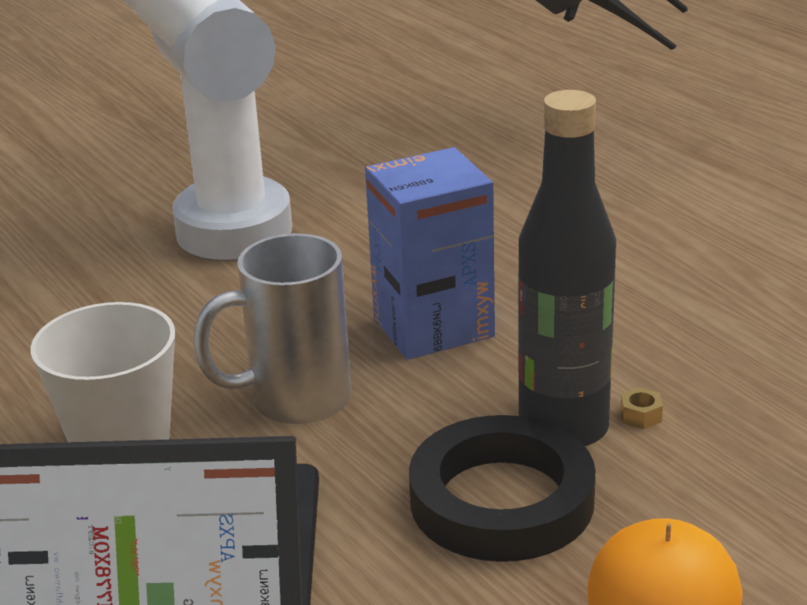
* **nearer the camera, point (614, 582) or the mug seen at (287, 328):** Point (614, 582)
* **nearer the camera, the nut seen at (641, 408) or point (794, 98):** The nut seen at (641, 408)
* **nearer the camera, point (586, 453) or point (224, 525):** Point (224, 525)
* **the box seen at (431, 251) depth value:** 101 cm
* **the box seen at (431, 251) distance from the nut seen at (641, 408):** 18 cm
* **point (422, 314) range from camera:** 104 cm
